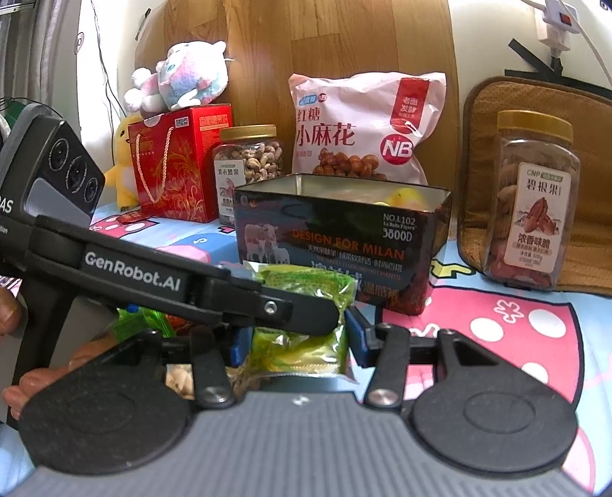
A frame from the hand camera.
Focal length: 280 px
How far is it from the cartoon-print sheet located at (x=516, y=317) over to the green snack packet located at (x=301, y=354) (millimeters)? approximately 195 mm
Quick check: how far is the spot at pixel (x=367, y=245) from the spot at pixel (x=467, y=242) (millimeters)? approximately 207 mm
If I'm looking through this camera, how far away is the cartoon-print sheet located at (x=516, y=317) (millimeters)? approximately 185 mm
What's the spatial distance between the spot at pixel (x=371, y=255) and the spot at pixel (x=189, y=305) (millimeters)? approximately 159 mm
I need to know: is the spot at pixel (x=371, y=255) over 360 mm from the camera? no
How distant is the spot at pixel (x=454, y=133) from the spot at pixel (x=368, y=118) (millimeters)? approximately 130 mm
Along the viewing direction, how far away is the green snack packet located at (x=301, y=354) (millimeters)? approximately 119 mm
